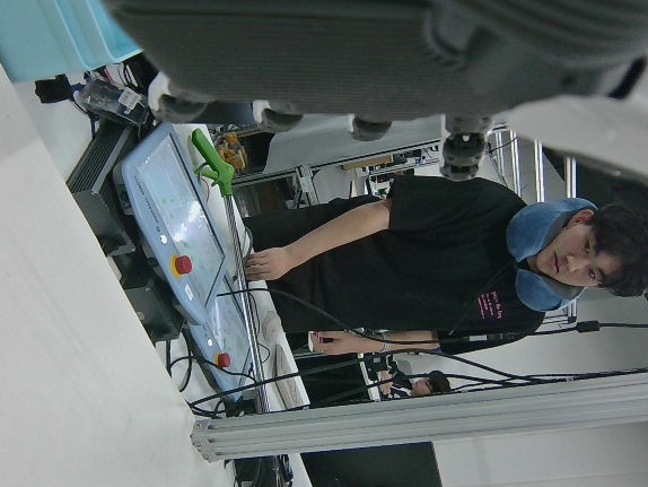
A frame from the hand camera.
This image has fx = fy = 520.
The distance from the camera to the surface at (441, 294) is 144.0 cm.
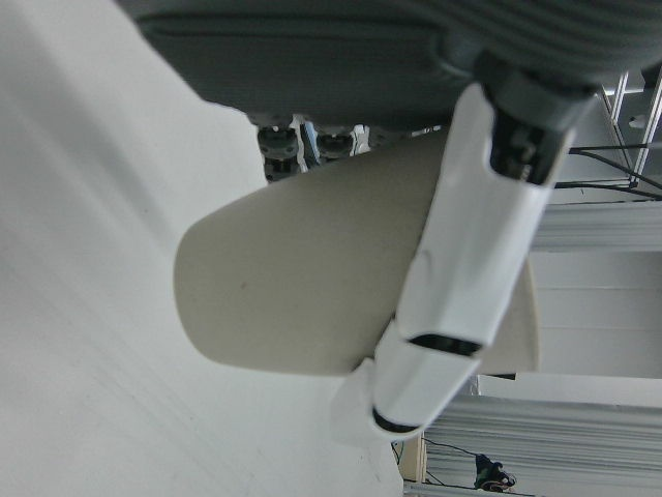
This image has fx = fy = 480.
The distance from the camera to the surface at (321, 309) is 11.3 cm.
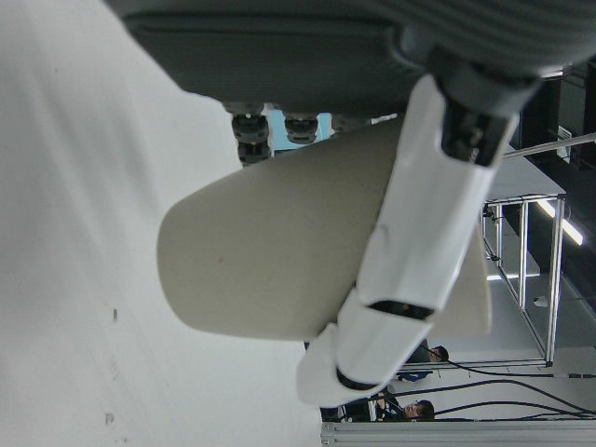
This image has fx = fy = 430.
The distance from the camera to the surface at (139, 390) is 28.1 cm.
